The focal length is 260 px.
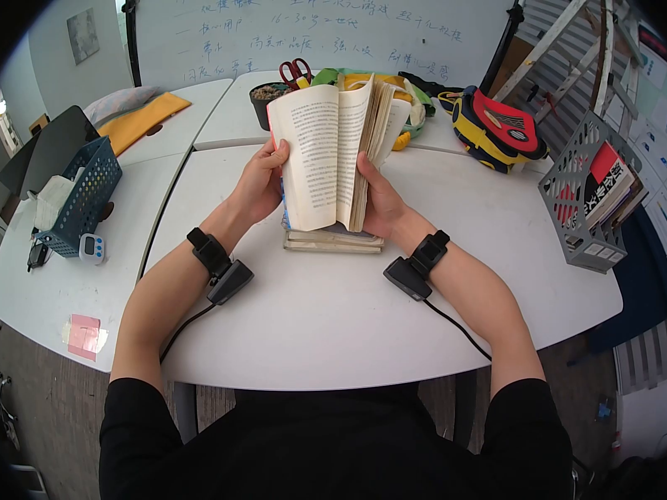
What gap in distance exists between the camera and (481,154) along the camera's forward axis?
1.748 ft

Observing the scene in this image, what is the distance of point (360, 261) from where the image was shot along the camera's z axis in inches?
15.20

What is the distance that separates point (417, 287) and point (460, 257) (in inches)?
2.95

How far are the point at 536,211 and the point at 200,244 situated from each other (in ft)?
2.35

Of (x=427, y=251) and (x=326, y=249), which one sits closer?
(x=427, y=251)

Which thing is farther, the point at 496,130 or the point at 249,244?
the point at 496,130

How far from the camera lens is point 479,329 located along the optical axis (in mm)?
305

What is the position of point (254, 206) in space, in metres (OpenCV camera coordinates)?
(-0.109, -0.061, 0.338)

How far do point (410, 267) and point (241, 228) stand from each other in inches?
9.56

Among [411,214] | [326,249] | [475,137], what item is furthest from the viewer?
[475,137]

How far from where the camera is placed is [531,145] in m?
0.46

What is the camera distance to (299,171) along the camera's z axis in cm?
33.4

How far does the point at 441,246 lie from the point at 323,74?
0.58 m

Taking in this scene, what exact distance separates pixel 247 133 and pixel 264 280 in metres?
0.37

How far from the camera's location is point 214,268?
0.32m

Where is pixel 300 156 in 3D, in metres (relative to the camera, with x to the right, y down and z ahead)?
(-0.045, -0.128, 0.332)

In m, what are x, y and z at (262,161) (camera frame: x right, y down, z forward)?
(-0.096, -0.120, 0.324)

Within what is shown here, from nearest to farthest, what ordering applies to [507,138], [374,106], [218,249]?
[374,106] → [218,249] → [507,138]

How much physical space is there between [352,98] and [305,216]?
0.20 m

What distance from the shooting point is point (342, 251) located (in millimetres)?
385

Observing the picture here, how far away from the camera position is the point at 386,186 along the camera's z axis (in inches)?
12.73

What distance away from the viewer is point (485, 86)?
79.9cm
